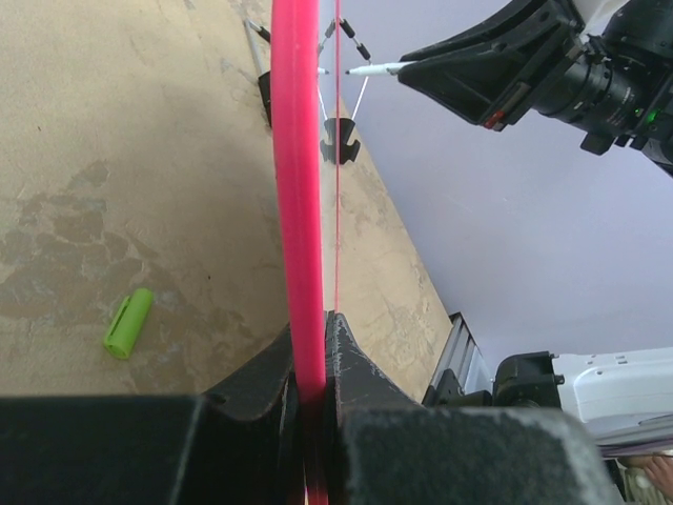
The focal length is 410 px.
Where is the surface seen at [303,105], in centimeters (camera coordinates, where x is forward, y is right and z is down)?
(6.1, -0.6, -2.2)

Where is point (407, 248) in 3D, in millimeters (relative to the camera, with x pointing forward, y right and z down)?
(703, 110, -12)

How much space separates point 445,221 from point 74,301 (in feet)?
2.083

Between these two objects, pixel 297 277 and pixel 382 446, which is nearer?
pixel 382 446

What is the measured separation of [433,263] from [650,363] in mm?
411

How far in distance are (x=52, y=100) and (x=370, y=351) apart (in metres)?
0.355

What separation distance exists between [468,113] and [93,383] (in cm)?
33.1

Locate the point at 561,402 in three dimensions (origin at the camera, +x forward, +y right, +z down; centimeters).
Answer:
(41.3, 22.1, 14.9)

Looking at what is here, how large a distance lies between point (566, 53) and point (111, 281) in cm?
33.4

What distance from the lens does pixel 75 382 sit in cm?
19.9

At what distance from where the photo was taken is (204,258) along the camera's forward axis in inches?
11.92

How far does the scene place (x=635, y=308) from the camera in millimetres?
666

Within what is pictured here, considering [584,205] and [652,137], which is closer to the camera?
[652,137]

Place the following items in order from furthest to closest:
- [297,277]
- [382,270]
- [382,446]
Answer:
[382,270] → [297,277] → [382,446]

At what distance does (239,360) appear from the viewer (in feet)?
0.953

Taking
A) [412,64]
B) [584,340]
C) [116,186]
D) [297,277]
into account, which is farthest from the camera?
[584,340]

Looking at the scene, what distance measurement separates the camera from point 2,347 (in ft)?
0.592

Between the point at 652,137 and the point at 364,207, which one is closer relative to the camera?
the point at 652,137

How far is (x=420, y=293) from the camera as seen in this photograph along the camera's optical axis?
66.7 cm

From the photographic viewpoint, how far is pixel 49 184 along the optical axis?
22.7 centimetres

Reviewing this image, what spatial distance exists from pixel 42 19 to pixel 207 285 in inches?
8.09

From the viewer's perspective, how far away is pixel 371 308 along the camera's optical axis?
498 mm

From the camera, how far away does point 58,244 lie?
21.8cm
